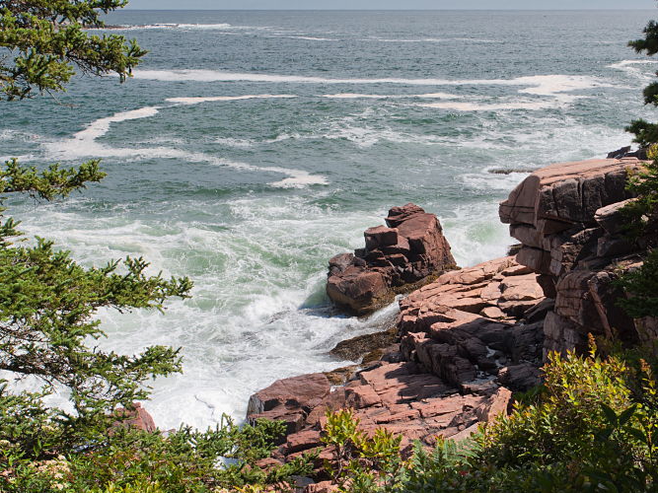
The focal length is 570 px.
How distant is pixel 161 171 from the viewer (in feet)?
125

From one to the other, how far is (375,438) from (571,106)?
192ft

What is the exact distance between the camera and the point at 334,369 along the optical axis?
1756 centimetres

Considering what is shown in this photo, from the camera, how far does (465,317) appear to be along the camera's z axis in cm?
1704

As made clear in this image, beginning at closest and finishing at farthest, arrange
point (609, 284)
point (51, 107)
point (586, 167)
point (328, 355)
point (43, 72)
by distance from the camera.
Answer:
point (43, 72), point (609, 284), point (586, 167), point (328, 355), point (51, 107)

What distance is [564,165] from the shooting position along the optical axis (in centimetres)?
1613

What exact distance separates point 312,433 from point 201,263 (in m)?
14.4

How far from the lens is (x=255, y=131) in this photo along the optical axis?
162 ft

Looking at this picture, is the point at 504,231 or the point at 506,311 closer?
the point at 506,311

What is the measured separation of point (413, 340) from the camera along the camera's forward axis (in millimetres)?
16302

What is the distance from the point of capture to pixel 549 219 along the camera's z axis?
15.0 meters

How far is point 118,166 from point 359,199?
16.9 metres

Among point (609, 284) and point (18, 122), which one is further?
point (18, 122)

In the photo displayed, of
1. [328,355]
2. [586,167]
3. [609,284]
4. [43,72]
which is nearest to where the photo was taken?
[43,72]

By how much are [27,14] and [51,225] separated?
904 inches

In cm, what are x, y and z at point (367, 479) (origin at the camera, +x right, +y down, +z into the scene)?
(37, 224, 540)

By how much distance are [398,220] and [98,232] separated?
47.3 feet

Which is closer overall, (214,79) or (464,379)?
(464,379)

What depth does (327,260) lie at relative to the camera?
25505mm

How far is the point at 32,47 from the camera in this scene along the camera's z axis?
744cm

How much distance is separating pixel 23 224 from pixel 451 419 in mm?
24511

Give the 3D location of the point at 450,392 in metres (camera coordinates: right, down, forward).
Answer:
(2.94, 3.54, 13.58)

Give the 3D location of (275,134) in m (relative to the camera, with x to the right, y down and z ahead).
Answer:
(-4.29, -9.16, 47.99)
